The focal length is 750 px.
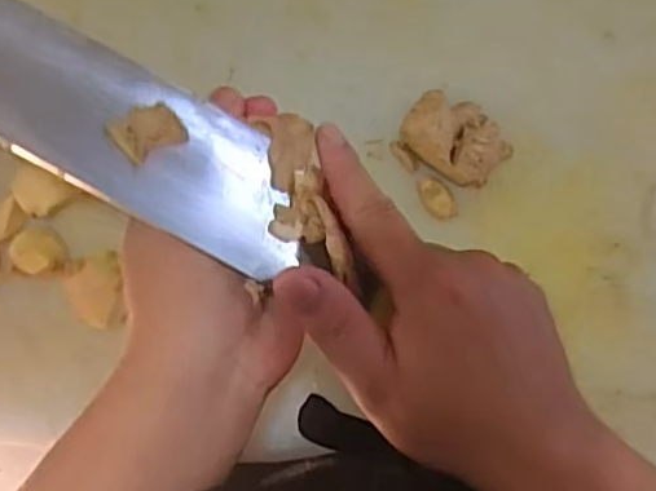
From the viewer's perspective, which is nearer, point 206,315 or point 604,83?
point 206,315

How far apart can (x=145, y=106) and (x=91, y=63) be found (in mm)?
22

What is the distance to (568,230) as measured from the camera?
1.616ft

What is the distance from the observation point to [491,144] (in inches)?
18.59

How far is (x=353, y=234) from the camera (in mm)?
297

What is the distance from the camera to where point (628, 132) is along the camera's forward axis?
493 mm

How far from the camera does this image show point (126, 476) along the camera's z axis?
0.901ft

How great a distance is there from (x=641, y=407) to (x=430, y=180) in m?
0.206

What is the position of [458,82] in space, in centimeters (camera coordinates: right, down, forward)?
(8.8, -10.9, 49.6)

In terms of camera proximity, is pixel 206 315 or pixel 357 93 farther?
pixel 357 93

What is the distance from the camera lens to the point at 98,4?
502 millimetres

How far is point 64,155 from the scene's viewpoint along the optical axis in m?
0.243

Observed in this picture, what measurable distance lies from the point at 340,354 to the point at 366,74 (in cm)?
27.3

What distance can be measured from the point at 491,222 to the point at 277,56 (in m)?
0.181

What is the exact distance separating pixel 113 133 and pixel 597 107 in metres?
0.353

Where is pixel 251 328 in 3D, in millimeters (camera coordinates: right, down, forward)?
(-30, 33, 297)

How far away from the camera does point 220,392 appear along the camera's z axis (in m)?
0.288

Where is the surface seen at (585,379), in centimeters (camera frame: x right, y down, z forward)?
(17.2, 8.9, 48.8)

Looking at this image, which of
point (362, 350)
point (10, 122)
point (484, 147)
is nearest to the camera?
point (10, 122)

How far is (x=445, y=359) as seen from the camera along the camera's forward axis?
271 millimetres

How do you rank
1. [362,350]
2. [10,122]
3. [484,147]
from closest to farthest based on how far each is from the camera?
1. [10,122]
2. [362,350]
3. [484,147]

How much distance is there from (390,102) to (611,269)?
0.608 feet
